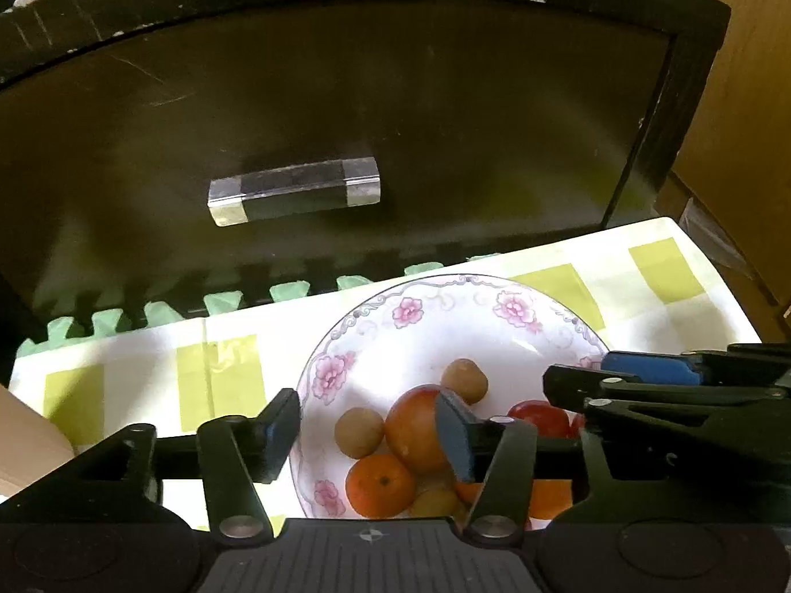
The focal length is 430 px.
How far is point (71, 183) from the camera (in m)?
0.19
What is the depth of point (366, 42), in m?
0.17
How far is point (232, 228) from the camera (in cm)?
24.1
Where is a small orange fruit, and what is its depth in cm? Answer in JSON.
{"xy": [379, 484], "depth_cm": 18.3}
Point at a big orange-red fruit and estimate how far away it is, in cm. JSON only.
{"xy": [411, 434], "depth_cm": 18.9}
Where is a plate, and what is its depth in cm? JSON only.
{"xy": [398, 341], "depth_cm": 24.5}
